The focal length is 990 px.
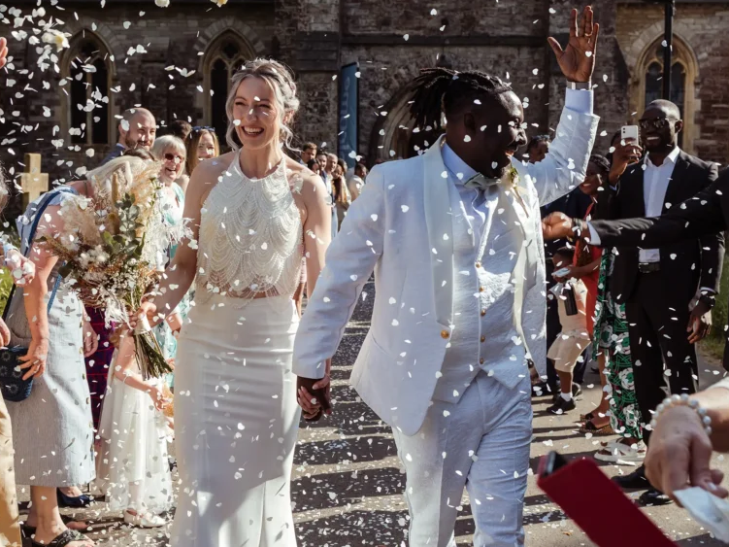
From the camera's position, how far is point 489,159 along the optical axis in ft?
12.6

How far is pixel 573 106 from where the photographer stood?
4.25 m

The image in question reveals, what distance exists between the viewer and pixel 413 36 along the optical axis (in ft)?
75.6

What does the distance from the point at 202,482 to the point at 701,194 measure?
2.81 meters

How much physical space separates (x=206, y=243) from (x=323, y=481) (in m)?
2.62

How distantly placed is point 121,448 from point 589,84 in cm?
344

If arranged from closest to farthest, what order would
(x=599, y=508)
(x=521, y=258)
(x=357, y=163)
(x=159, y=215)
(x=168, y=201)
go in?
1. (x=599, y=508)
2. (x=521, y=258)
3. (x=159, y=215)
4. (x=168, y=201)
5. (x=357, y=163)

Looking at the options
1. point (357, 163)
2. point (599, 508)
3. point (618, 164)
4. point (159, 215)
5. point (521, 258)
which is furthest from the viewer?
point (357, 163)

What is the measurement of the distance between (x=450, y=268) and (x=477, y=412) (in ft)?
1.82

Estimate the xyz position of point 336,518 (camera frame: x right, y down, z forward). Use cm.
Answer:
(-16, 141, 574)

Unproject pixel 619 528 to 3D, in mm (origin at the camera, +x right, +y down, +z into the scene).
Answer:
(371, 370, 1443)

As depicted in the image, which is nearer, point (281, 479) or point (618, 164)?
point (281, 479)

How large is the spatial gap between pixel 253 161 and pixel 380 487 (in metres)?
2.74

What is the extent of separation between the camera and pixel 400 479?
6575 mm

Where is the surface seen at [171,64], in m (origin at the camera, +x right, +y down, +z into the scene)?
(-5.15, -5.56, 26.46)

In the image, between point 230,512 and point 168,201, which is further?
point 168,201

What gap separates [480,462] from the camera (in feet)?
12.4

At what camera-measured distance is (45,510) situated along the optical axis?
17.3 feet

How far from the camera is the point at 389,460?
708 centimetres

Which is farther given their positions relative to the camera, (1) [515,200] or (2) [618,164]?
(2) [618,164]

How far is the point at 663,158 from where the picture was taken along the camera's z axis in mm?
6687

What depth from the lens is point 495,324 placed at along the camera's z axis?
382 cm

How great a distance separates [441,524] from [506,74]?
66.7 ft
